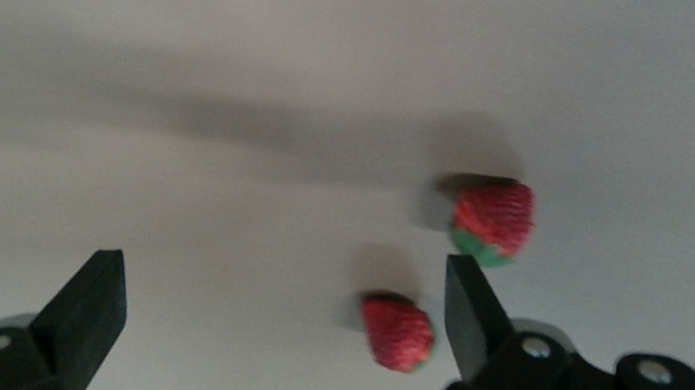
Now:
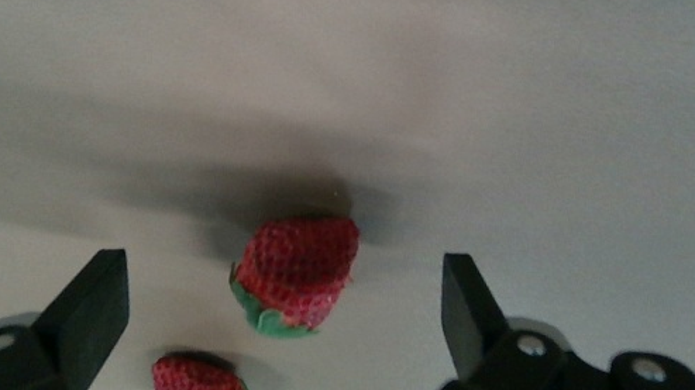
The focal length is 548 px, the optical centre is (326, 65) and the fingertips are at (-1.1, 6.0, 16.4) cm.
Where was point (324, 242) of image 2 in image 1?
[517, 200]
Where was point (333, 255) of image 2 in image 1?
[525, 208]
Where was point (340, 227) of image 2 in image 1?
[523, 190]
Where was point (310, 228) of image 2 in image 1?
[505, 191]
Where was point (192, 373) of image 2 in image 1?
[396, 308]
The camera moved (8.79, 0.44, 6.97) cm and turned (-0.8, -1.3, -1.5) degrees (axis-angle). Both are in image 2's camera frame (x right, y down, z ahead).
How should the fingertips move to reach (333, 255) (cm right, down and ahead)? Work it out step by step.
Same point in image 1: (525, 208)
Lens distortion: small
Corrected for the turn = (525, 208) rotated by (0.8, 1.3, 1.5) degrees = (535, 206)
Parallax in x = 535 − 333 = 202 px
Pixels from centre = 535 − 326 = 209 px
Depth = (focal length × move right − pixels from centre × move ahead) ÷ parallax = (548 × 8.79 − 209 × 6.97) ÷ 202 = (4816.92 − 1456.73) ÷ 202 = 3360.19 ÷ 202 = 16.6 cm
Right of the camera = (x − centre x) × depth ÷ focal length = (333 − 326) × 16.6 ÷ 548 = 0.2 cm
Down from the camera = (y − centre y) × depth ÷ focal length = (255 − 65) × 16.6 ÷ 548 = 5.8 cm
Offset = (right, down, depth) − fingertips = (0.2, 5.8, 16.6) − (-1.1, 6.0, 16.4) = (1.3, -0.2, 0.2) cm
Would the fingertips close on that exact spot? yes
